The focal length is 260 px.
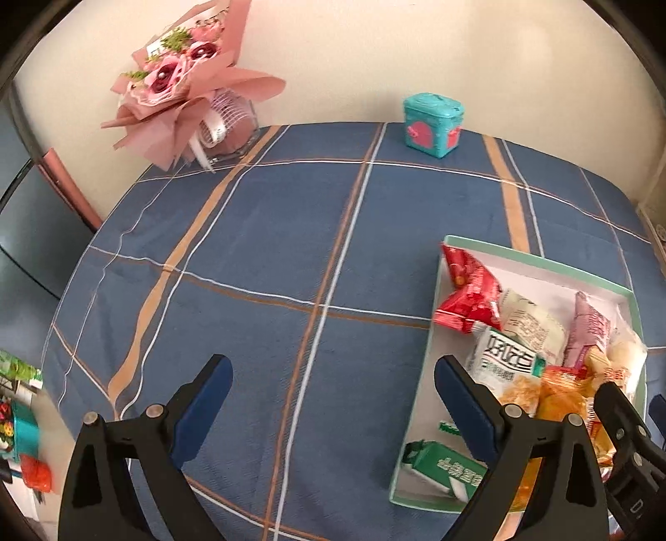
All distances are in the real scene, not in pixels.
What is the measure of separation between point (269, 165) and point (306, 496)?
1.442ft

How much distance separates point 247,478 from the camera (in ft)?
0.54

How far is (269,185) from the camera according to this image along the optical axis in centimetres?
34.7

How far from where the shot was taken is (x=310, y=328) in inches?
9.00

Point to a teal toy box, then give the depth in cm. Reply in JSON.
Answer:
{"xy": [433, 123], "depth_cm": 28.5}

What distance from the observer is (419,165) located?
0.32 meters

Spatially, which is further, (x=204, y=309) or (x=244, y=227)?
(x=244, y=227)

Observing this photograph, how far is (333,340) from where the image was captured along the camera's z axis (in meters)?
0.22

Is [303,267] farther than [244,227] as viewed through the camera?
No

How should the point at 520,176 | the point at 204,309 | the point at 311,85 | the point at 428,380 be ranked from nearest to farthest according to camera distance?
the point at 428,380
the point at 204,309
the point at 520,176
the point at 311,85

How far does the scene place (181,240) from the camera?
12.78 inches

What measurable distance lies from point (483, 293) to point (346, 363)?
12.4 centimetres

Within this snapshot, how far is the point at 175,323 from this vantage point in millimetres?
253

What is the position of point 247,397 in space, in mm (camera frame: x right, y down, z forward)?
(-74, 98, 202)

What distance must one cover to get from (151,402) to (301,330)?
193mm

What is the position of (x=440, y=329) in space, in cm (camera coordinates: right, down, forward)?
(9.4, 3.8, 20.5)

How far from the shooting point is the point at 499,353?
0.470 ft

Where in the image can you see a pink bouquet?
(187, 88)

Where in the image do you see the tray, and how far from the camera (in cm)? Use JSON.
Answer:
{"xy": [541, 260], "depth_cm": 19.3}

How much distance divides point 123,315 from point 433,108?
1.718 ft
